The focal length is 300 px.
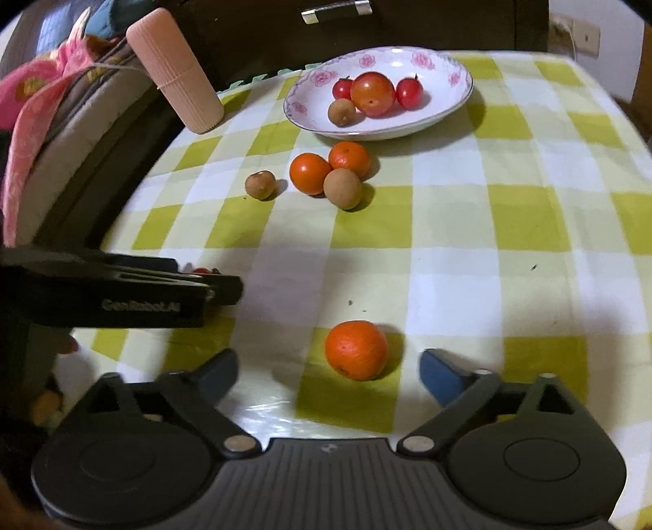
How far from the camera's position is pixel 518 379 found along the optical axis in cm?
13.1

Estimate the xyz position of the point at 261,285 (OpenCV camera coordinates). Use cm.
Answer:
(-4.6, 0.1, 20.6)

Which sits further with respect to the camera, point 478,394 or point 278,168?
point 278,168

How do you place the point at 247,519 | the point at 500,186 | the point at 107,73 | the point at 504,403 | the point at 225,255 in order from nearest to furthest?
the point at 247,519 < the point at 504,403 < the point at 500,186 < the point at 225,255 < the point at 107,73

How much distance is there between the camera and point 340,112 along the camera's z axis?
0.237m

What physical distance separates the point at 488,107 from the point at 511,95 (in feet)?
0.133

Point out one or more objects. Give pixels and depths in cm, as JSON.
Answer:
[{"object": "small orange", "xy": [356, 354], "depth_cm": 14.0}, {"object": "dark cabinet", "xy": [366, 24], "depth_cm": 28.2}]

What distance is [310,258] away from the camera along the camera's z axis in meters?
0.205

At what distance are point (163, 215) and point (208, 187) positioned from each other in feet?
0.191

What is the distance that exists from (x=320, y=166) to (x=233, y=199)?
92 mm

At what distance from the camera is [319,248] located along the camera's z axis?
20.7 cm

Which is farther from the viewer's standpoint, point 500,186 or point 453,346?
point 500,186

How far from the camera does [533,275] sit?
6.00 inches

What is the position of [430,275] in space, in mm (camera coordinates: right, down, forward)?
(61, -5, 174)

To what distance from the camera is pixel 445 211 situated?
19.1cm

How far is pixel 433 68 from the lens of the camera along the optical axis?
247 millimetres

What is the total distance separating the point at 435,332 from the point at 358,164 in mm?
132

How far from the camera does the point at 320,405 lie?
0.157 metres
